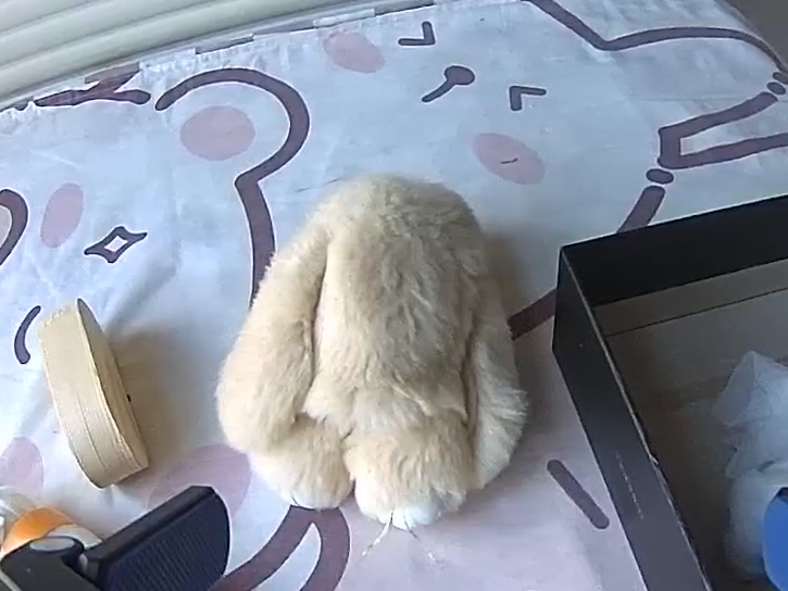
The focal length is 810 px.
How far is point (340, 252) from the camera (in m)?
0.312
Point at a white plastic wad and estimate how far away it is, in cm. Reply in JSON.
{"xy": [779, 426], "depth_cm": 30.7}
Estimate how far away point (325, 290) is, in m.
0.308
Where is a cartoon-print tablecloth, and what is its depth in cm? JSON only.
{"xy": [388, 100], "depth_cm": 48.2}
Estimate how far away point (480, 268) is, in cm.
34.1
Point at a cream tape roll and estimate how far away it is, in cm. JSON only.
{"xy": [91, 405], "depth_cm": 30.9}
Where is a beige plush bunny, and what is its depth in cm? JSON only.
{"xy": [379, 350], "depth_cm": 29.6}
